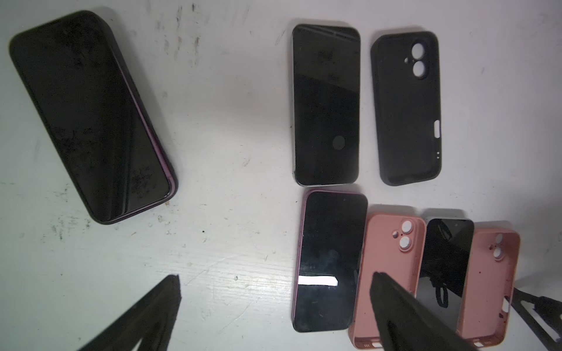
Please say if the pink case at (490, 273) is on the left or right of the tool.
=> right
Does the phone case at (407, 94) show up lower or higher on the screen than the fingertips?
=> higher
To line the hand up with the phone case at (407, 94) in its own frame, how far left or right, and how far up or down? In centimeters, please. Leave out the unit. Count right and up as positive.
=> (14.4, 6.2)
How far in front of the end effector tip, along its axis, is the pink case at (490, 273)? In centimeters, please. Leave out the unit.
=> 11.6
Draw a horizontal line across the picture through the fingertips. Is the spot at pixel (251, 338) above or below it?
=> below
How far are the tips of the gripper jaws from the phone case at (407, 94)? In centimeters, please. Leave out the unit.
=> 23.2
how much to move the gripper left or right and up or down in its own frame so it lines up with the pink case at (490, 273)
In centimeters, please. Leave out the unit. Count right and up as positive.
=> (28.6, -14.4)
